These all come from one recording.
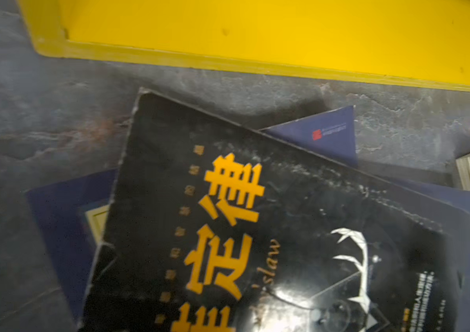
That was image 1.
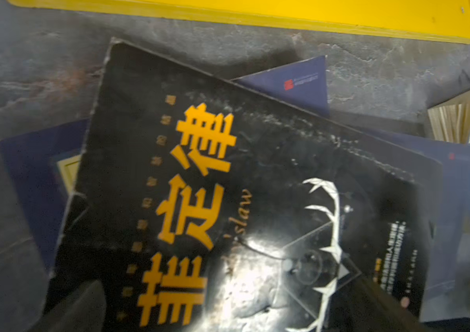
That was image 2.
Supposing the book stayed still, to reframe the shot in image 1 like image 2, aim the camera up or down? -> down
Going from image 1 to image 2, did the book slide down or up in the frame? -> up
